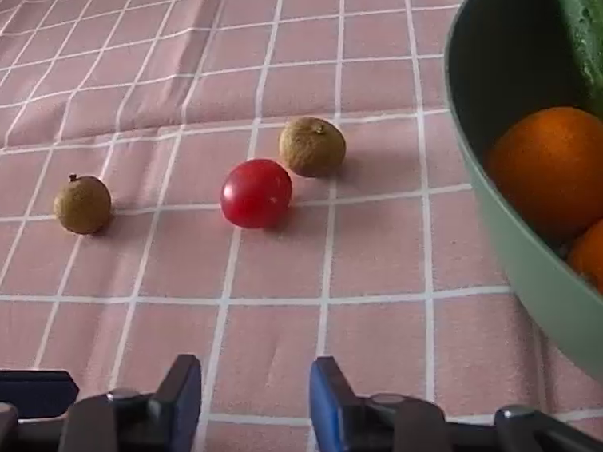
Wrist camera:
The breadth of the round red cherry tomato is about twenty-eight millimetres.
The width across the brown longan works out to twenty-seven millimetres.
Of the brown longan and the white grid, the one with the larger depth is the white grid.
The round red cherry tomato has a depth from the camera of two hundred thirty-one millimetres.
